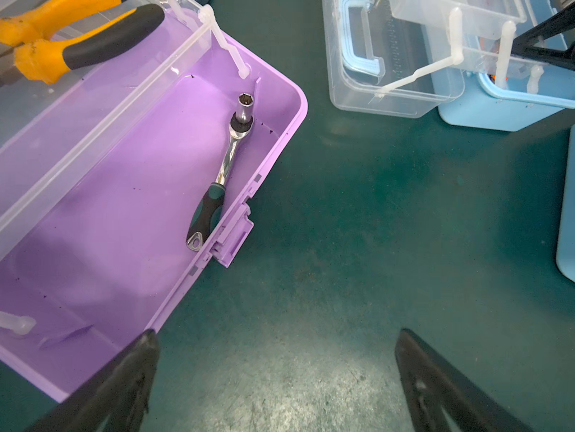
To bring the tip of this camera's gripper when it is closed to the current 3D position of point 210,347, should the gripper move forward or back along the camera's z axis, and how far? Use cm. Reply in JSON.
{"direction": "forward", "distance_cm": 12.1}

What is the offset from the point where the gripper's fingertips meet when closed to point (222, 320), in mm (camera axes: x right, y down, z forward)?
(-57, 42, 128)

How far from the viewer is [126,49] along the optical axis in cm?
18.4

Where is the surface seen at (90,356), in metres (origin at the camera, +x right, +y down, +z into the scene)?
(-0.144, 0.095, 0.171)

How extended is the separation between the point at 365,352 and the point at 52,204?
11.15 inches

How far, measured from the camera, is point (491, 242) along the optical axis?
311 mm

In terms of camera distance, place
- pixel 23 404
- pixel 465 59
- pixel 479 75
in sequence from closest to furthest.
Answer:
pixel 23 404 → pixel 465 59 → pixel 479 75

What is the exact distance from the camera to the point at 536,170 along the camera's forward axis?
360mm

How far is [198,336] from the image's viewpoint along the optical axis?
0.216m

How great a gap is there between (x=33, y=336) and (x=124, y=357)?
0.138m

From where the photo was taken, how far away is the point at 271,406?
0.713ft

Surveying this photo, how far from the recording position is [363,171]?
0.295 metres

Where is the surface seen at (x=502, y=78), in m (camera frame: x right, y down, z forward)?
(0.239, -0.143, 0.275)

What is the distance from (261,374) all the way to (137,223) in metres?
0.176

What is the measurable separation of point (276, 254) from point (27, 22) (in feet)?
0.832

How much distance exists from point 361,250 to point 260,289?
11.7cm

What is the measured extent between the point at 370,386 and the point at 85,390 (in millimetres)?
247

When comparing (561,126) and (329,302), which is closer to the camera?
(329,302)

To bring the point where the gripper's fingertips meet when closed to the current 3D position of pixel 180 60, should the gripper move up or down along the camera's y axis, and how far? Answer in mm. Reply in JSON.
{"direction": "up", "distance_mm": 160}

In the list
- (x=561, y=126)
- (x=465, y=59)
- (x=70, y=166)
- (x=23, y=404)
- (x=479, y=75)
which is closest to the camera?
(x=70, y=166)

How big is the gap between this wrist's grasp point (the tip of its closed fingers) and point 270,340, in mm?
147

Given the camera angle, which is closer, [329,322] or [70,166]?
[70,166]

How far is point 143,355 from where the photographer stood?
0.084m

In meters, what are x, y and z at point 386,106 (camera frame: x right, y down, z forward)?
(0.124, -0.129, 0.307)

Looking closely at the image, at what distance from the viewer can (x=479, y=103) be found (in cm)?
30.9

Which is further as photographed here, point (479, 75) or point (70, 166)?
point (479, 75)

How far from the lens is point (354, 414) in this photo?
0.756 ft
